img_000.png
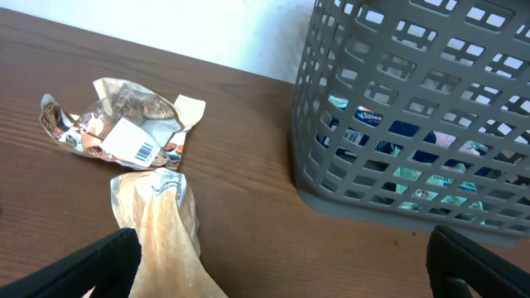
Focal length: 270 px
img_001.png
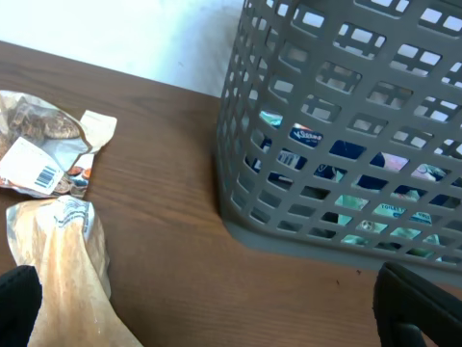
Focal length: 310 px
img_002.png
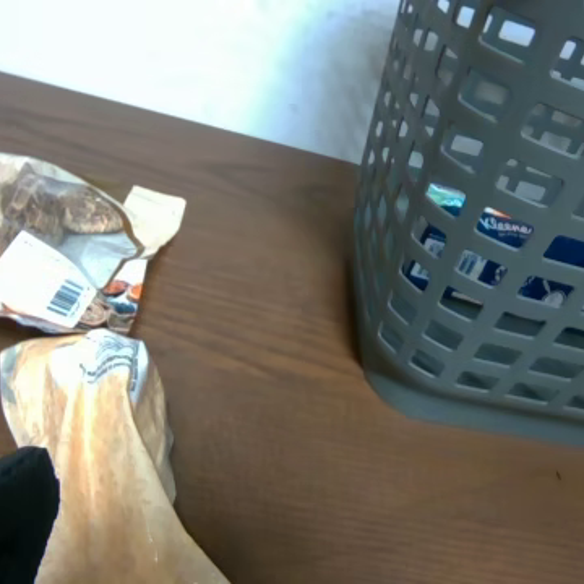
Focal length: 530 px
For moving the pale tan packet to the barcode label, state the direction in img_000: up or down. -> up
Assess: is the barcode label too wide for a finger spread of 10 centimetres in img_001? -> no
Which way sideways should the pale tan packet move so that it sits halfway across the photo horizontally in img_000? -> right
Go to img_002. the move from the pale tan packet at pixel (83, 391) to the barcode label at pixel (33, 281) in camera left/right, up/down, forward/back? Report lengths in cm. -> 5.0 centimetres to the left, 4.7 centimetres up, 5.7 centimetres forward
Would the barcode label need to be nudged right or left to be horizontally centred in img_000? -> right
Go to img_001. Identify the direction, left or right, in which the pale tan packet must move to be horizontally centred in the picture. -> right
